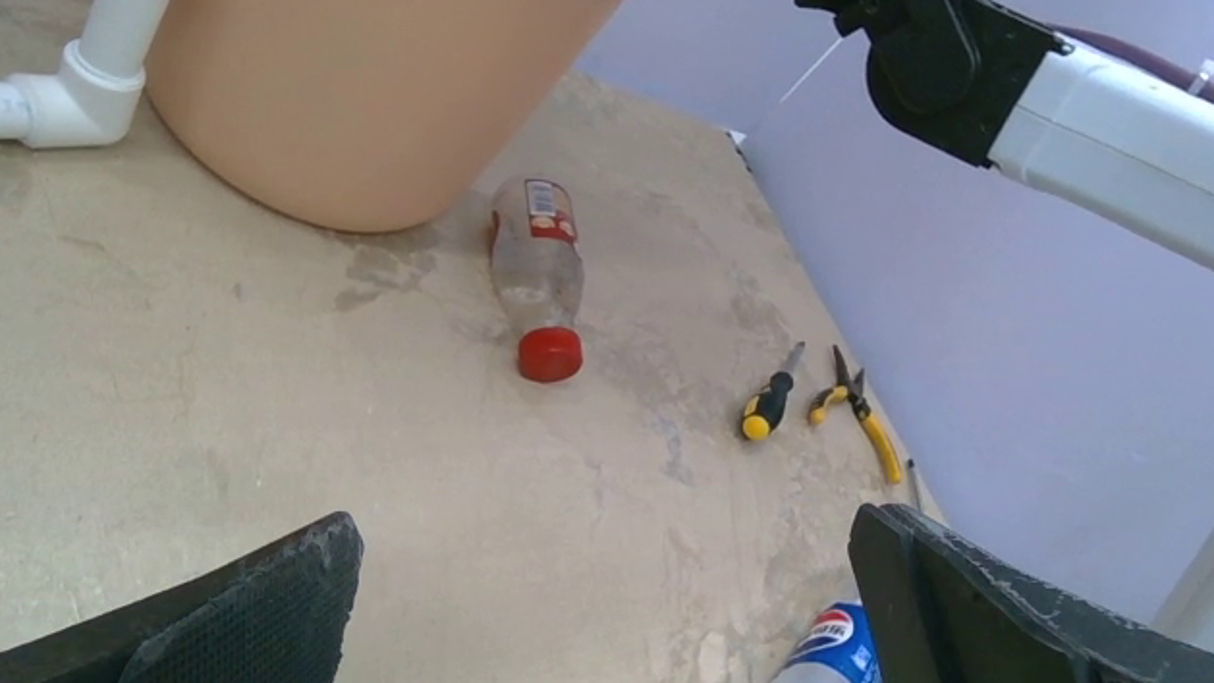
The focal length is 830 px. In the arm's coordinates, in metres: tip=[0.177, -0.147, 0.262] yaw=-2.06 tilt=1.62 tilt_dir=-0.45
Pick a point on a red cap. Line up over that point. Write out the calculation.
Red cap: pixel (547, 350)
Spot straight below the gripper: below the image
Offset right in the image ≈ 0.091 m
Offset up in the image ≈ 0.299 m
Image right, in the arm's axes = (cos(yaw), sin(yaw)) = (cos(-2.06), sin(-2.06)) = (-0.470, -0.883)
Image up, in the arm's axes = (-sin(yaw), cos(yaw)) = (0.883, -0.470)
Move = offset right · image right + offset up · image up = 0.091 · (-0.470, -0.883) + 0.299 · (0.883, -0.470) = (0.221, -0.221) m
New position = tip + move = (0.177, -0.147) + (0.221, -0.221) = (0.398, -0.368) m
Distance to move = √(0.221² + (-0.221)²) = 0.313 m
Lined up before moving (within 0.02 m)? 0.313 ≥ 0.02, so no
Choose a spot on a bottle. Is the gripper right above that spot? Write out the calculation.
Bottle: pixel (535, 232)
Spot straight below the gripper: below the image
Offset right in the image ≈ 0.060 m
Offset up in the image ≈ 0.376 m
Image right, in the arm's axes = (cos(yaw), sin(yaw)) = (cos(-2.06), sin(-2.06)) = (-0.470, -0.883)
Image up, in the arm's axes = (-sin(yaw), cos(yaw)) = (0.883, -0.470)
Move = offset right · image right + offset up · image up = 0.060 · (-0.470, -0.883) + 0.376 · (0.883, -0.470) = (0.304, -0.230) m
New position = tip + move = (0.177, -0.147) + (0.304, -0.230) = (0.481, -0.377) m
Distance to move = √(0.304² + (-0.230)²) = 0.381 m
Lined up (within 0.02 m)? 0.381 ≥ 0.02, so no
